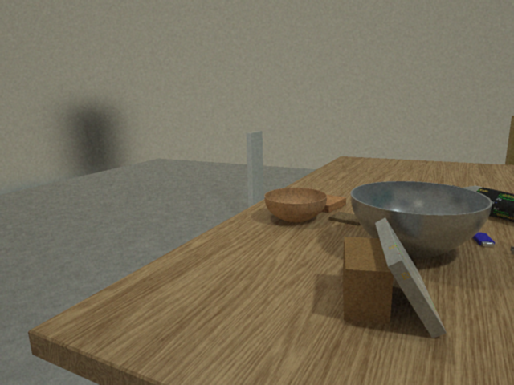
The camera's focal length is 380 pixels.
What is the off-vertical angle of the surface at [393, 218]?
7 deg

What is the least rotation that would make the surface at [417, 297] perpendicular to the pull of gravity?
89 deg

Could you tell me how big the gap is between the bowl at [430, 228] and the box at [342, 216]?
5 centimeters

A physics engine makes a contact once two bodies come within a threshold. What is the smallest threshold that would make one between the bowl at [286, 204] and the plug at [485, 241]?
23 centimeters

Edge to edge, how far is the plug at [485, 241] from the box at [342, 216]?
16 centimeters

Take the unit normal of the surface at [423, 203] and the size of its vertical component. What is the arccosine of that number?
62 deg

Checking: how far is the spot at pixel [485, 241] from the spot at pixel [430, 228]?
16 centimeters

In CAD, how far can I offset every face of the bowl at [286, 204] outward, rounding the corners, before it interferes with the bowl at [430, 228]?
7 centimeters

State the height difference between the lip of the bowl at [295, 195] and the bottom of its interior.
4 centimeters

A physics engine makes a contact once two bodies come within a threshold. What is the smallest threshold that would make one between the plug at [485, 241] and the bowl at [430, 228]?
4 centimeters

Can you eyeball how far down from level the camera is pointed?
14 deg

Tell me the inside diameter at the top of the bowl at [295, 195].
11 centimeters

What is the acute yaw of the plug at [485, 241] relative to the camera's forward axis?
13 deg

